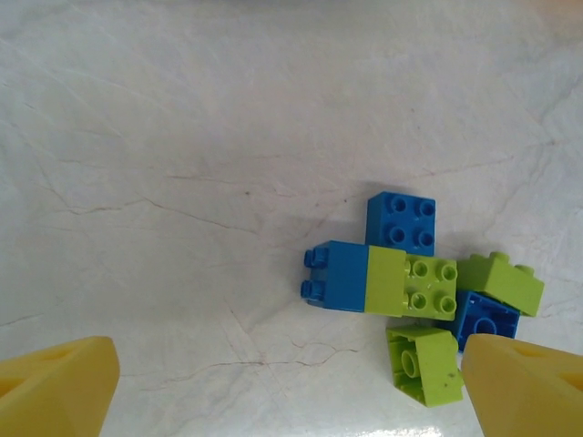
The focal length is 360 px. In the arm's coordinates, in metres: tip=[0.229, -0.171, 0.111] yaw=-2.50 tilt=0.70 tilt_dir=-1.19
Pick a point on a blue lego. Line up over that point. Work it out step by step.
Blue lego: at (339, 264)
Going straight down, the gripper lands at: (248, 326)
Offset right in the image ~ 0.039 m
Offset up in the image ~ 0.030 m
Image right, in the arm's axes = (cos(yaw), sin(yaw)) = (cos(-2.50), sin(-2.50)) = (-0.801, -0.598)
Image up, in the arm's axes = (-sin(yaw), cos(yaw)) = (0.598, -0.801)
Move = offset right * image right + offset up * image up = 0.039 * (-0.801, -0.598) + 0.030 * (0.598, -0.801) = (-0.013, -0.047) m
Goal = tip + move = (0.229, -0.171) + (-0.013, -0.047) = (0.216, -0.218) m
Length of the move = sqrt((-0.013)**2 + (-0.047)**2) = 0.049 m
Lined up before moving (within 0.02 m)? 0.049 >= 0.02, so no
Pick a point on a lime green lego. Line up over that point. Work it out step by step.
Lime green lego: at (513, 284)
Going straight down, the gripper lands at: (248, 326)
Offset right in the image ~ 0.131 m
Offset up in the image ~ 0.020 m
Image right, in the arm's axes = (cos(yaw), sin(yaw)) = (cos(-2.50), sin(-2.50)) = (-0.801, -0.598)
Image up, in the arm's axes = (-sin(yaw), cos(yaw)) = (0.598, -0.801)
Move = offset right * image right + offset up * image up = 0.131 * (-0.801, -0.598) + 0.020 * (0.598, -0.801) = (-0.093, -0.094) m
Goal = tip + move = (0.229, -0.171) + (-0.093, -0.094) = (0.136, -0.265) m
Length of the move = sqrt((-0.093)**2 + (-0.094)**2) = 0.132 m
Lined up before moving (within 0.02 m)? 0.132 >= 0.02, so no
